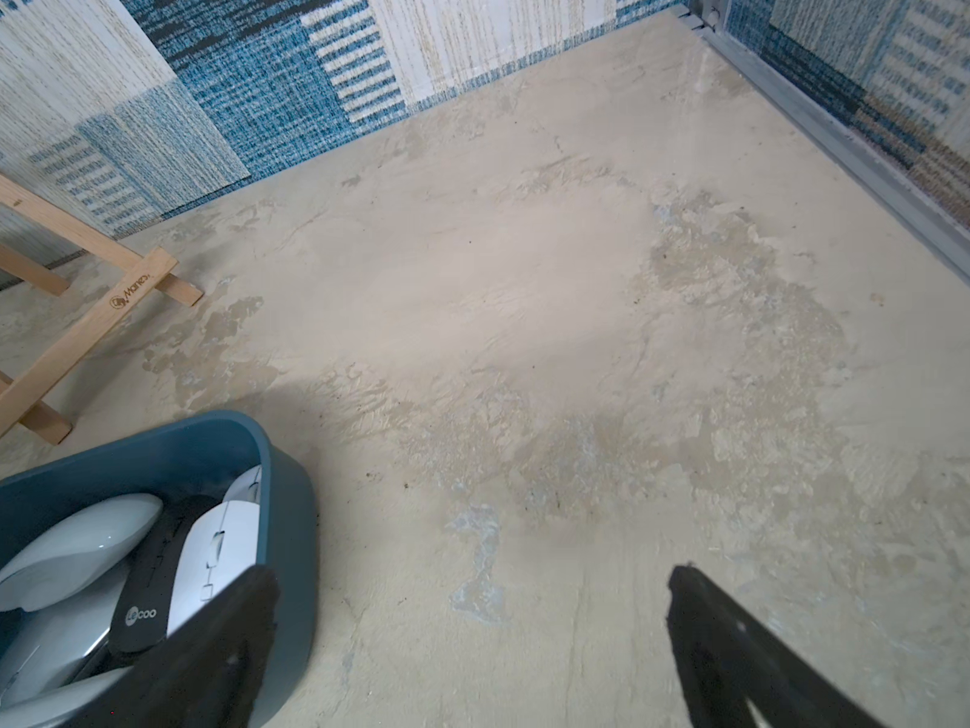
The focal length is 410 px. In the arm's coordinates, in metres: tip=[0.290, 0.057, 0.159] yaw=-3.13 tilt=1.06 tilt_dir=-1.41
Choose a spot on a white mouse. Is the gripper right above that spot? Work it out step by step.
White mouse: pixel (85, 544)
Spot straight below the gripper: (546, 623)
Offset right in the image ~ -0.281 m
Offset up in the image ~ 0.039 m
Image right, in the arm's axes = (cos(yaw), sin(yaw)) = (cos(-3.13), sin(-3.13)) = (-1.000, -0.012)
Image up, in the arm's axes = (-sin(yaw), cos(yaw)) = (0.012, -1.000)
Move = offset right * image right + offset up * image up = -0.281 * (-1.000, -0.012) + 0.039 * (0.012, -1.000) = (0.281, -0.036) m
Goal = tip + move = (0.290, 0.057) + (0.281, -0.036) = (0.571, 0.021) m
Distance to move = sqrt(0.281**2 + (-0.036)**2) = 0.283 m
Lined up (within 0.02 m)? 0.283 >= 0.02, so no
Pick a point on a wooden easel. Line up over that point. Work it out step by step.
Wooden easel: pixel (12, 395)
Spot straight below the gripper: (546, 623)
Offset right in the image ~ -0.406 m
Offset up in the image ~ 0.145 m
Image right, in the arm's axes = (cos(yaw), sin(yaw)) = (cos(-3.13), sin(-3.13)) = (-1.000, -0.012)
Image up, in the arm's axes = (-sin(yaw), cos(yaw)) = (0.012, -1.000)
Move = offset right * image right + offset up * image up = -0.406 * (-1.000, -0.012) + 0.145 * (0.012, -1.000) = (0.408, -0.140) m
Goal = tip + move = (0.290, 0.057) + (0.408, -0.140) = (0.698, -0.083) m
Distance to move = sqrt(0.408**2 + (-0.140)**2) = 0.431 m
Lined up before the move (within 0.02 m)? 0.431 >= 0.02, so no
